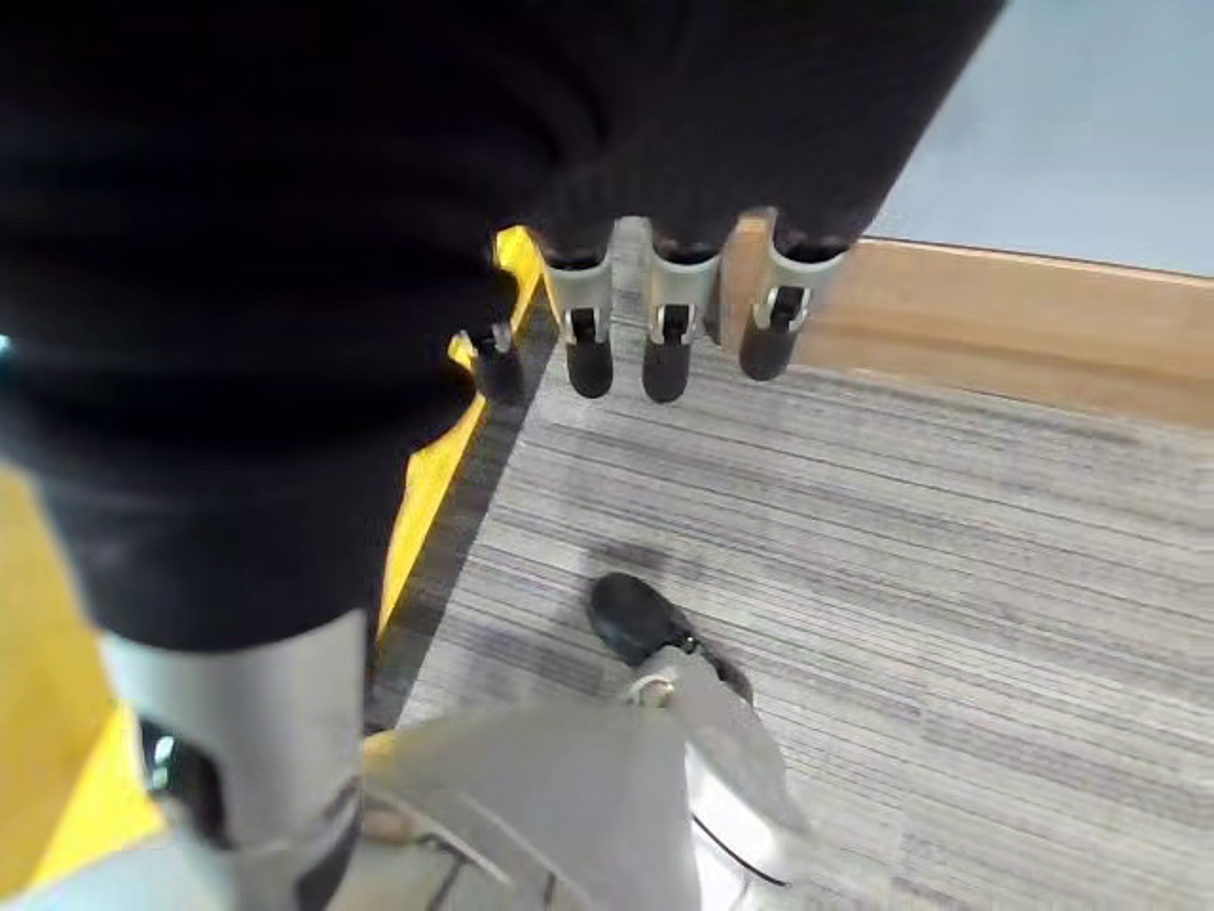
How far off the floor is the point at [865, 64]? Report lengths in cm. roughly 55.0 centimeters
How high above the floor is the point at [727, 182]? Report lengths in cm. roughly 53.0 centimeters
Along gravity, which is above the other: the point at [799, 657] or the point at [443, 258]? the point at [443, 258]
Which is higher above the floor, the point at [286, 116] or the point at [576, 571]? the point at [286, 116]
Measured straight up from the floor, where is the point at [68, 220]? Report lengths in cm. roughly 57.7 centimeters
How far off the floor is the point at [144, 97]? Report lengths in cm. roughly 58.0 centimeters
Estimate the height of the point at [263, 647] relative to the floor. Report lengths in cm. roughly 54.9 centimeters
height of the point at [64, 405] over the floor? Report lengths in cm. roughly 57.0 centimeters
